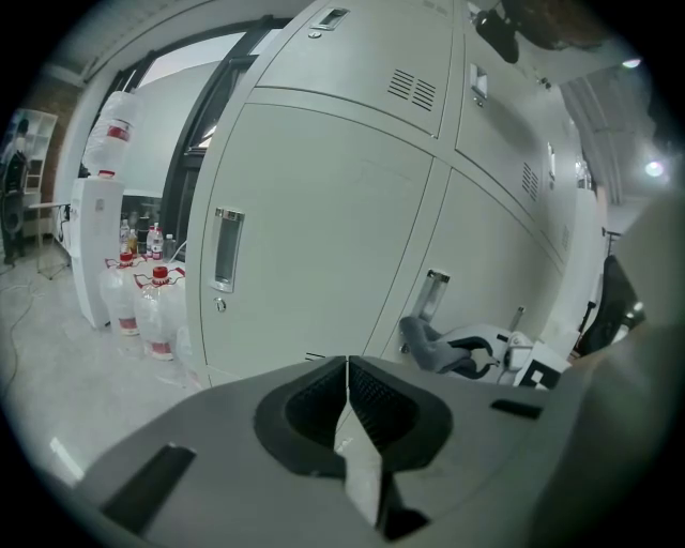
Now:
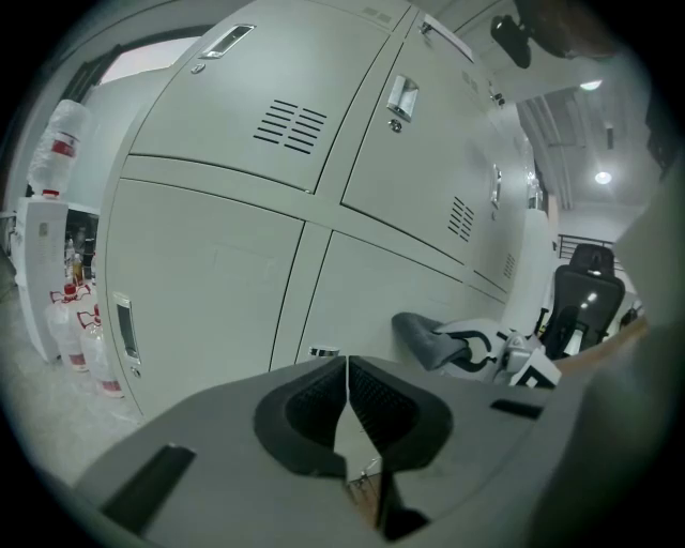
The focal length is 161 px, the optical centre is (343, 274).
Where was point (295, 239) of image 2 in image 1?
[427, 168]
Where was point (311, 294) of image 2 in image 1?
[437, 218]
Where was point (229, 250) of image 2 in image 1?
[375, 168]
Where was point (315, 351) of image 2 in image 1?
[432, 276]
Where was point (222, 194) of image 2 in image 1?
[368, 124]
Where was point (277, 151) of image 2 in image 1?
[407, 104]
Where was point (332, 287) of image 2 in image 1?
[451, 214]
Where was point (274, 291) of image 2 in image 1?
[409, 209]
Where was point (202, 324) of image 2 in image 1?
[335, 237]
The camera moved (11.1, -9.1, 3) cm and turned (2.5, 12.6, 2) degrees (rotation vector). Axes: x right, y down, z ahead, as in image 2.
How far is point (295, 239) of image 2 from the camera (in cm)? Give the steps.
In image 1: (427, 168)
Lens distortion: too large to triangulate
Depth by eye ≈ 16.3 cm
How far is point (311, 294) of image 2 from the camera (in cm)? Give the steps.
In image 1: (437, 218)
Lens distortion: too large to triangulate
Depth by eye ≈ 18.1 cm
